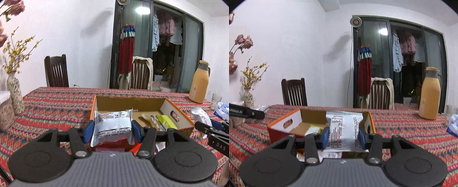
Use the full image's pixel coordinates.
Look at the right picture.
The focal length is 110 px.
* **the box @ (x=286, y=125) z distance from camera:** 37 centimeters
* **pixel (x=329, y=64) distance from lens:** 191 centimeters
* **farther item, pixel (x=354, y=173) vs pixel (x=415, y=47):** Pixel (x=415, y=47)
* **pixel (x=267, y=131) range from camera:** 37 centimeters
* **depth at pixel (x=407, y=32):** 196 centimeters
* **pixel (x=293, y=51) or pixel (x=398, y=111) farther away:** Pixel (x=293, y=51)
